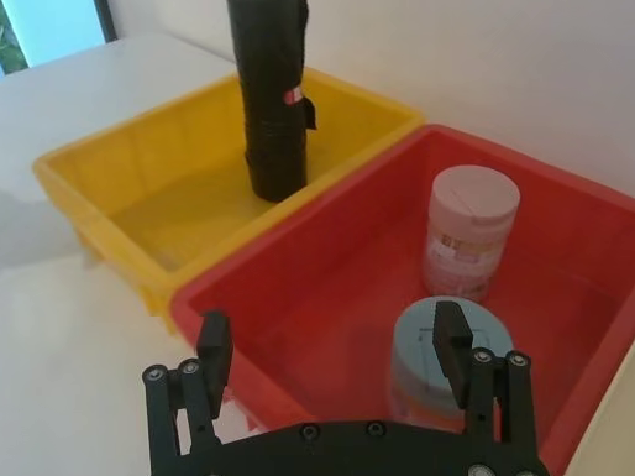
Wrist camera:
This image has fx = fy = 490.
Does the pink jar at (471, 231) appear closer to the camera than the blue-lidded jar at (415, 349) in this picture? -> nope
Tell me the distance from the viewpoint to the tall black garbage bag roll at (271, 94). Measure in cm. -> 33.2 cm
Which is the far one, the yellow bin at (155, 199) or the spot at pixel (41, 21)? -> the spot at pixel (41, 21)
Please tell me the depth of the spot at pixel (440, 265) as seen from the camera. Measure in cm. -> 29.5 cm
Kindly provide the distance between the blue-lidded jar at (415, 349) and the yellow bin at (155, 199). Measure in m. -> 0.276 m
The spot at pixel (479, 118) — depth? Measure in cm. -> 40.8 cm
